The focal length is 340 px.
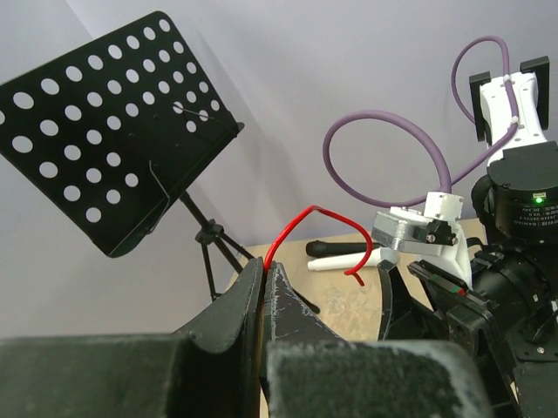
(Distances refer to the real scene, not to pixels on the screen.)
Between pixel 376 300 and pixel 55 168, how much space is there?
66.9 cm

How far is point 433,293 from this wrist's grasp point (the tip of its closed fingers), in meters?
0.173

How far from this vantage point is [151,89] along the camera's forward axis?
2.000 feet

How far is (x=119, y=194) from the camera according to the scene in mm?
548

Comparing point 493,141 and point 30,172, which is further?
point 30,172

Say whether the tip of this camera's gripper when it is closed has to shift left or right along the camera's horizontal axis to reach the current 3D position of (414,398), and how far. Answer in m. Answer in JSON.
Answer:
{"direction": "right", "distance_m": 0.020}

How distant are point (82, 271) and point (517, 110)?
0.811 metres

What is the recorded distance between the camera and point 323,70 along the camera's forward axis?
723 mm

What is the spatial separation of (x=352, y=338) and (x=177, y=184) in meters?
0.484

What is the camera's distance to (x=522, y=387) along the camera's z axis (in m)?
0.535

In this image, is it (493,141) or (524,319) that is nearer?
(524,319)

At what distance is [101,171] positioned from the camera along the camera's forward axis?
530mm

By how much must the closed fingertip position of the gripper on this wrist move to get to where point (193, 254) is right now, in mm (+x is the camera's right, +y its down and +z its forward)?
(-257, 101, 845)

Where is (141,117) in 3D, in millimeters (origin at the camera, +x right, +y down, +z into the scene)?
(-250, -166, 591)

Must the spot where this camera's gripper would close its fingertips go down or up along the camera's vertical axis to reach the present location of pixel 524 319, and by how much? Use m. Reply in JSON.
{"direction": "down", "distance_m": 0.059}

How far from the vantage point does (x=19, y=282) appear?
61.6 cm

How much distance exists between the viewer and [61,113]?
0.492 m

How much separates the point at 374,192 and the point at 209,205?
0.529 meters

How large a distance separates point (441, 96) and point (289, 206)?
502 mm

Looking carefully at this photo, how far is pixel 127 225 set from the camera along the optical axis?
0.551 m

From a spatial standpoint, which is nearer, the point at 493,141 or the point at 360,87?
the point at 493,141

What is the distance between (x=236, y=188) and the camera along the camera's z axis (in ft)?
3.396

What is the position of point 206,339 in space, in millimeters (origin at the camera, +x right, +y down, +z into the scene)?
(-16, 26, 68)

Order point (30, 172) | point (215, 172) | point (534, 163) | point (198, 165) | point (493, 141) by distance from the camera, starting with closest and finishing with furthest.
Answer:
point (534, 163) < point (493, 141) < point (30, 172) < point (198, 165) < point (215, 172)

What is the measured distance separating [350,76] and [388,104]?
0.341 feet

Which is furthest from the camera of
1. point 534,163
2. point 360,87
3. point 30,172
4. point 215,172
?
point 215,172

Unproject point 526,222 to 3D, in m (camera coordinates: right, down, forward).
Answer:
(0.175, 0.008, 0.243)
